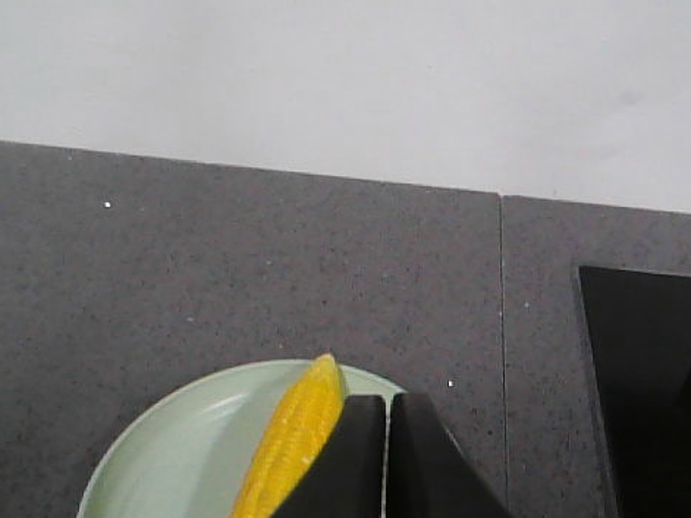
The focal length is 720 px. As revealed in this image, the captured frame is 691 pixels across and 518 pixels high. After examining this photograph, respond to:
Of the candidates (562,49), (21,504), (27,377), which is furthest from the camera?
(562,49)

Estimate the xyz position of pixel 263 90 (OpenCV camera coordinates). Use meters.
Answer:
(-0.070, -0.145, 0.631)

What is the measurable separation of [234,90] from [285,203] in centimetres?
10.7

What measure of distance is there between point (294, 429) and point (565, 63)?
375 millimetres

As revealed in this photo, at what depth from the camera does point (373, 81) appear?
61.0 centimetres

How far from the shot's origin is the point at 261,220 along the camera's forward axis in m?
0.61

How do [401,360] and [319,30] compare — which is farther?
[319,30]

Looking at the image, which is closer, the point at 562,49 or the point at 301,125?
the point at 562,49

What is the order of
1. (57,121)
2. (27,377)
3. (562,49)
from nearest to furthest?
1. (27,377)
2. (562,49)
3. (57,121)

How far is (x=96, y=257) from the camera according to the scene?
56.5 cm

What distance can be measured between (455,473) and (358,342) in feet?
1.33

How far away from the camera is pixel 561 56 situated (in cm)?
57.0

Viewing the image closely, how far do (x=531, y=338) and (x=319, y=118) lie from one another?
27.3 cm

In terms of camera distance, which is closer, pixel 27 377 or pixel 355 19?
pixel 27 377

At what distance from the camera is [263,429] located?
42.0 cm

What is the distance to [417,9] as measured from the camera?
0.57 metres

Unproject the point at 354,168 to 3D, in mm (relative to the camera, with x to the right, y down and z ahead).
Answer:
(8, -83, 664)

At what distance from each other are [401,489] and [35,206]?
0.59 m

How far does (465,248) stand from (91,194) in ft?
1.05

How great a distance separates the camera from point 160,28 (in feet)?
2.01

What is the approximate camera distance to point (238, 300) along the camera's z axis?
0.53 meters

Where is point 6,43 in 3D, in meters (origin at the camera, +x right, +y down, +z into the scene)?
(-0.289, -0.185, 0.646)

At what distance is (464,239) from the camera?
0.59 meters
